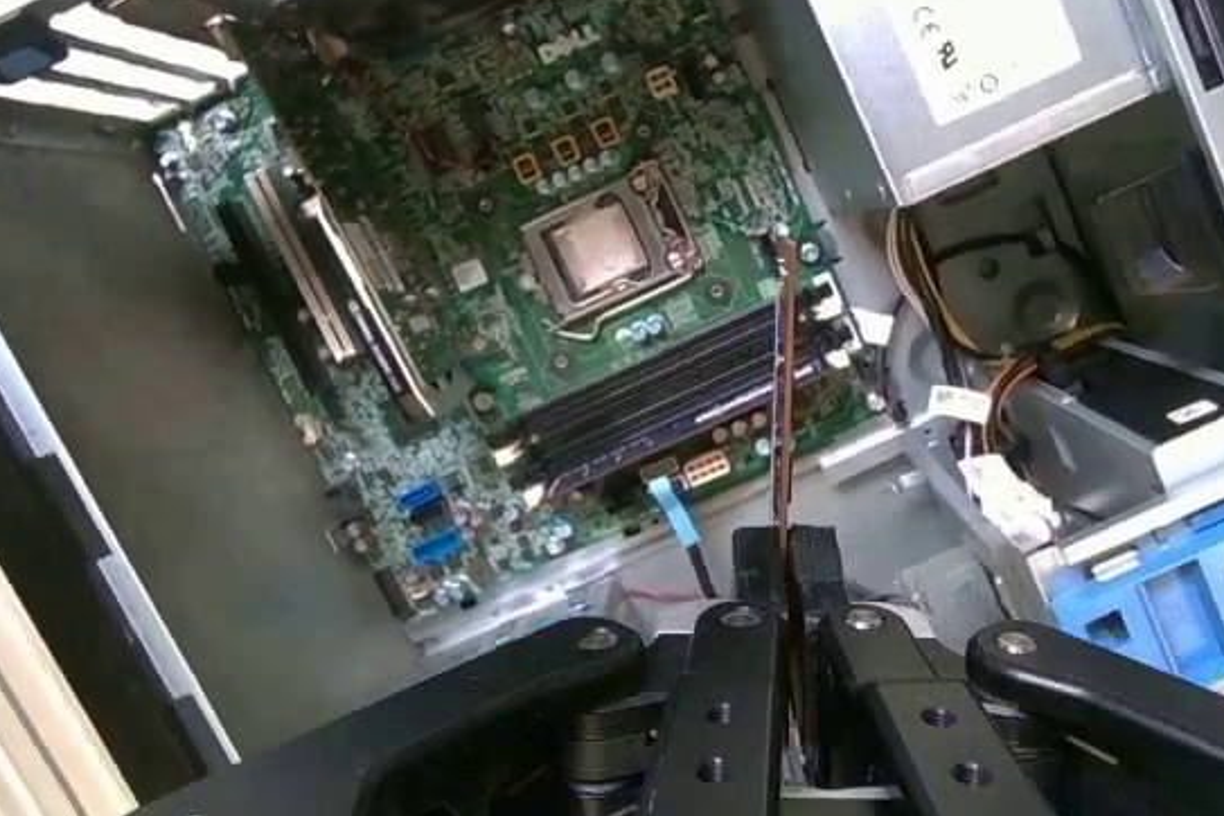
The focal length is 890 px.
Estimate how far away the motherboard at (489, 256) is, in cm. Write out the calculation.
True size: about 24.4 cm
Opposite edges: (264, 359), (773, 128)
Apparent size = sqrt((773 - 264)^2 + (359 - 128)^2) = 559 px
Depth = focal length * true size / apparent size = 890 * 24.4 / 559 = 38.8 cm
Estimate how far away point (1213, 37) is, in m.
0.228
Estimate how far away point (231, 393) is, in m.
0.362
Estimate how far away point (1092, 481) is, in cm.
31.9
